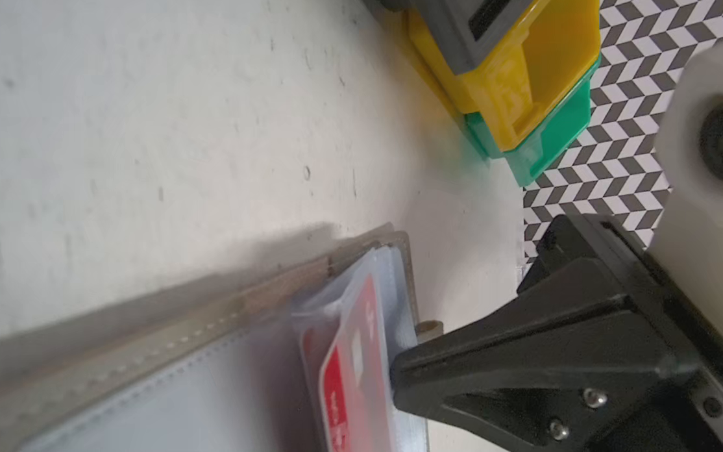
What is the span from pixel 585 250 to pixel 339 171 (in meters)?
0.102

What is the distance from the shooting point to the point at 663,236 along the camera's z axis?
16.3 cm

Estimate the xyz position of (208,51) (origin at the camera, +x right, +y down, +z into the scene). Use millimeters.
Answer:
(-29, -30, 87)

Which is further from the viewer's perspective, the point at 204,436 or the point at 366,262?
the point at 366,262

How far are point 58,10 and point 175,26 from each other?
0.070 feet

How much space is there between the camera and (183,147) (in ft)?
0.254

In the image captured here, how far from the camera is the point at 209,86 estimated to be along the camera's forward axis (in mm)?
86

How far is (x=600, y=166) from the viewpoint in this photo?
0.743m

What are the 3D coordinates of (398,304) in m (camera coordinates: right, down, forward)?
(0.013, 0.027, 0.155)

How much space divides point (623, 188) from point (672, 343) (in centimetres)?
67.0

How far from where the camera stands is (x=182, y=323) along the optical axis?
72 millimetres

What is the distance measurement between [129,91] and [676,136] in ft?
0.426

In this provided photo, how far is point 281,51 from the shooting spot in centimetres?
11.2

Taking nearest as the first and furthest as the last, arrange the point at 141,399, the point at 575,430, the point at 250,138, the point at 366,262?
the point at 141,399
the point at 250,138
the point at 366,262
the point at 575,430

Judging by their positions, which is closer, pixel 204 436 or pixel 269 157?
pixel 204 436

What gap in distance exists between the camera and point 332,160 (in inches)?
5.19

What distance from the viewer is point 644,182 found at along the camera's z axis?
71.6cm

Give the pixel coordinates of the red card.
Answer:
[348, 415]
